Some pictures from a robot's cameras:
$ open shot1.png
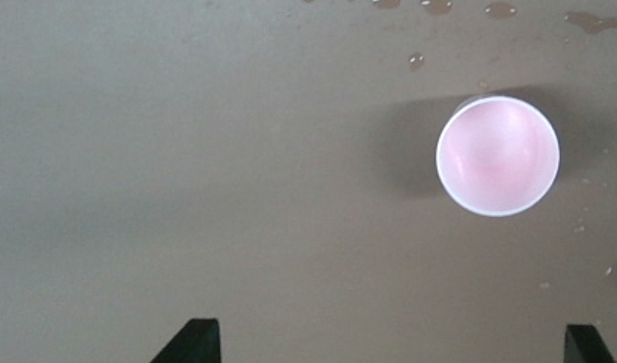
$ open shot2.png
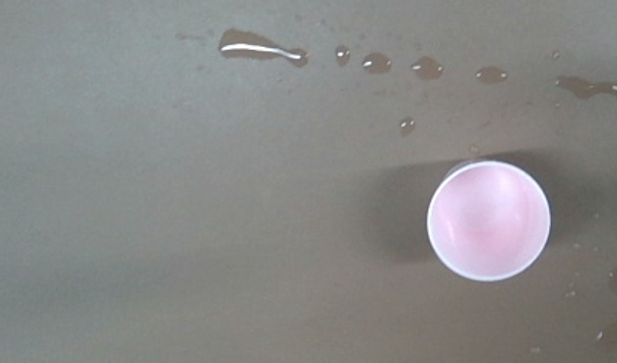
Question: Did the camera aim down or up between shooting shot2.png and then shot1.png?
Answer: Down.

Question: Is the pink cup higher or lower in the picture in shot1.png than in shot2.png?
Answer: Higher.

